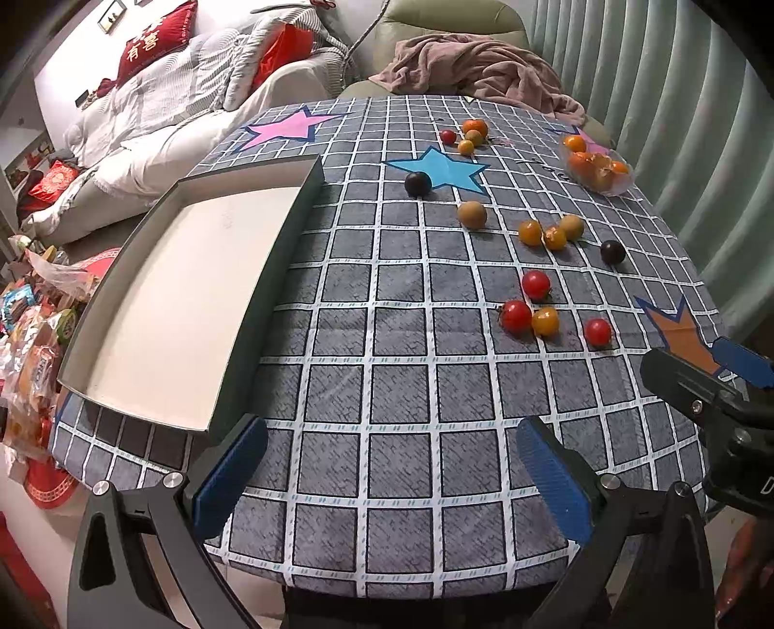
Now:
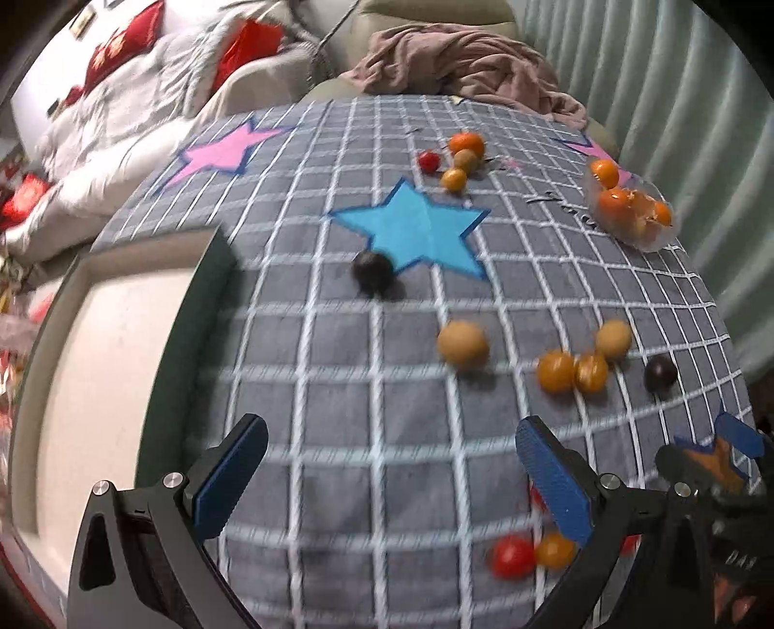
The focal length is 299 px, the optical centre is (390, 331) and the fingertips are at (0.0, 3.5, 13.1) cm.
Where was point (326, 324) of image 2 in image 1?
[390, 207]
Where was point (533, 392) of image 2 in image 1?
[518, 245]
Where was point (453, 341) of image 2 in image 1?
[466, 208]
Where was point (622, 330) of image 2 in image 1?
[576, 219]
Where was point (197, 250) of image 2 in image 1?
[296, 173]
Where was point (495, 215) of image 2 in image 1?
[493, 167]
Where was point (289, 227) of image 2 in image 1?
[358, 167]
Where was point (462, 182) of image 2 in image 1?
[471, 149]
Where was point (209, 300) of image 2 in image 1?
[309, 200]
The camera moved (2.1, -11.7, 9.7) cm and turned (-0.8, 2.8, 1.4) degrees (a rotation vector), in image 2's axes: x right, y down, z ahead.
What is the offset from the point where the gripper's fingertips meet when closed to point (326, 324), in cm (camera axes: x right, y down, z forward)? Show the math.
Match in image 1: (390, 207)
Lens distortion: too large to triangulate
Estimated depth: about 16.9 cm
Right of the camera = (x - centre x) * depth / focal length = (326 - 390) * 16.9 / 299 = -3.6 cm
Down from the camera = (y - centre y) * depth / focal length = (324 - 331) * 16.9 / 299 = -0.4 cm
Offset = (right, down, depth) - fingertips = (-3.6, -0.4, 16.9) - (0.0, 3.5, 13.1) = (-3.6, -3.9, 3.8) cm
Would closing now pinch that exact spot? no
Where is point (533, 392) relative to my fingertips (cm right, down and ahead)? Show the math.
Match in image 1: (518, 245)
Lens distortion: too large to triangulate
Estimated depth: about 14.9 cm
Right of the camera: about 7.9 cm
Down from the camera: about 3.4 cm
Offset = (right, down, depth) - fingertips = (7.9, 3.4, 14.9) - (0.0, 3.5, 13.1) = (7.9, -0.1, 1.8) cm
Would closing now pinch that exact spot? no
